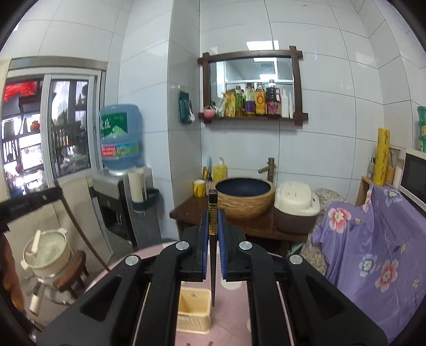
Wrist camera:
* **which farther the worktop at pixel (231, 306) vs point (213, 79):** Point (213, 79)
* **which farther point (99, 193) vs point (318, 212):** Point (99, 193)
* **which farther point (245, 151) vs point (137, 154):** Point (245, 151)
* **point-to-point distance the worktop at pixel (231, 306)–point (335, 160):** 108.0 centimeters
* **distance camera to point (335, 160):** 90.8 centimeters
